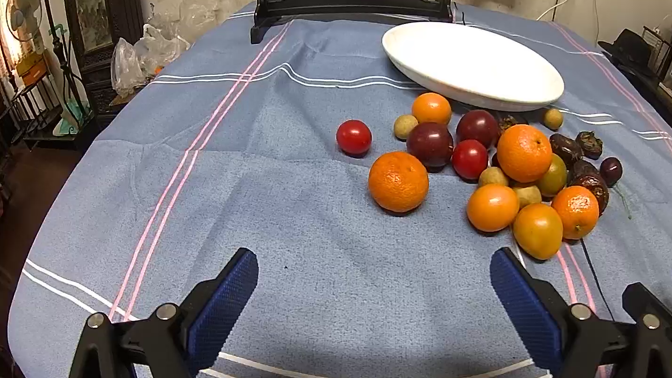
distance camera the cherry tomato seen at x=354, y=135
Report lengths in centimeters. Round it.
about 24 cm
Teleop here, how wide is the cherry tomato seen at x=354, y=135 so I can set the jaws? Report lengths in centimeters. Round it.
about 3 cm
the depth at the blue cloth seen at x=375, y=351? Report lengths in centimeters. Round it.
about 14 cm
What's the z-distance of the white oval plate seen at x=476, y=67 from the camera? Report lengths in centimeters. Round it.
about 38 cm
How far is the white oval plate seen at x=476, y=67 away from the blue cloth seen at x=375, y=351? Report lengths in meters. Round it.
about 0.38 m
